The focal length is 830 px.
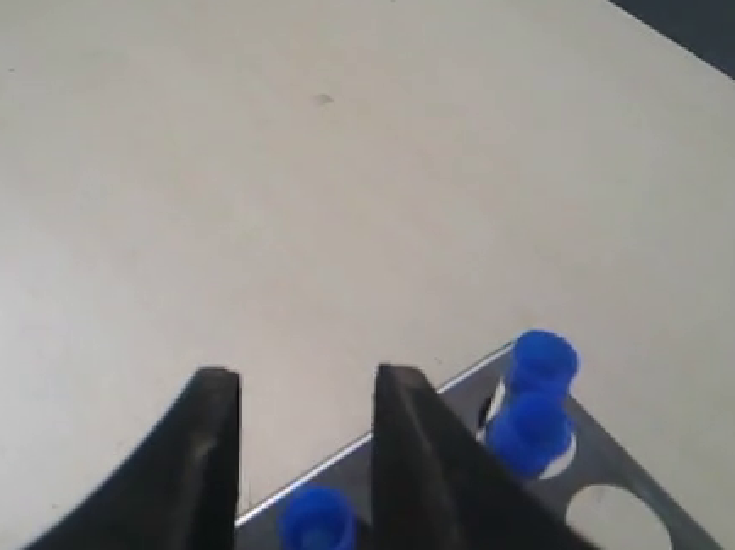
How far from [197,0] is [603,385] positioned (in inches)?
10.67

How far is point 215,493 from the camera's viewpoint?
0.095 meters

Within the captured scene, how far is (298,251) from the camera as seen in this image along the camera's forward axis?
0.320m

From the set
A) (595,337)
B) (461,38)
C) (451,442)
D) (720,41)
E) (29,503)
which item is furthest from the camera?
(720,41)

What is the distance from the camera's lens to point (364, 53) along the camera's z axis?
40.8 centimetres

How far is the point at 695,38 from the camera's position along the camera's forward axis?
79.4 cm

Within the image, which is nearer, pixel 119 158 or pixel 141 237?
pixel 141 237

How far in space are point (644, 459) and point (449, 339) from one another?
73 mm

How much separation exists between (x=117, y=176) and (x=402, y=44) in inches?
6.52

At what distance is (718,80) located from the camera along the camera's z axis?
17.16 inches

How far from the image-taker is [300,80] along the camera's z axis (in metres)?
0.387

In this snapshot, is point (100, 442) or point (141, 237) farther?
point (141, 237)

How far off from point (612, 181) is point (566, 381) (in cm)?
23.7

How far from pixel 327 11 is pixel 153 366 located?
23.0 cm

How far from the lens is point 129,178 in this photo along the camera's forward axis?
1.085 ft

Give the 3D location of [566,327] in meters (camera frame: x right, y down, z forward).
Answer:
(0.073, 0.019, 0.317)

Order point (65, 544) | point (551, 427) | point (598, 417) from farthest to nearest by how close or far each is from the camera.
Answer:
point (598, 417) → point (551, 427) → point (65, 544)

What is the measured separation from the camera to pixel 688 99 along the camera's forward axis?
42.2cm

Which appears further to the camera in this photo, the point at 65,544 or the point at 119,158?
the point at 119,158

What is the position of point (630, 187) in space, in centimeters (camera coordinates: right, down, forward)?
(11.5, -3.9, 37.2)

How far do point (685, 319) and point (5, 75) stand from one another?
0.301m

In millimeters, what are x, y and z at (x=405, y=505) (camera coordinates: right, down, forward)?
(4, 26, 98)

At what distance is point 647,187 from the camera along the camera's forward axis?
1.227 ft
